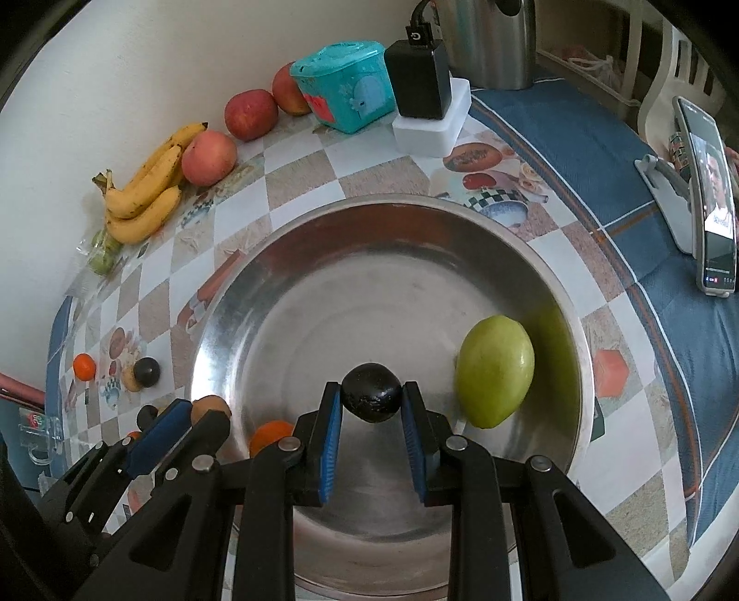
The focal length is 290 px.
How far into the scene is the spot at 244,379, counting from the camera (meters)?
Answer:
I'd estimate 0.183 meters.
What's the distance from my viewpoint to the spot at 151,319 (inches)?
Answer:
9.5 inches, roughly.
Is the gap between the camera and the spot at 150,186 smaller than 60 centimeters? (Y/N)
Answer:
Y.
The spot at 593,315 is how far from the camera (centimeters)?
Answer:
Estimated at 13.7 centimeters.
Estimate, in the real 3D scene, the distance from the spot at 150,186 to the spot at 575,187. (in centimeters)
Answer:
Estimated: 46.5 centimeters.
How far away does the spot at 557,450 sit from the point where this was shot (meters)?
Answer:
Roughly 0.104 meters from the viewpoint.
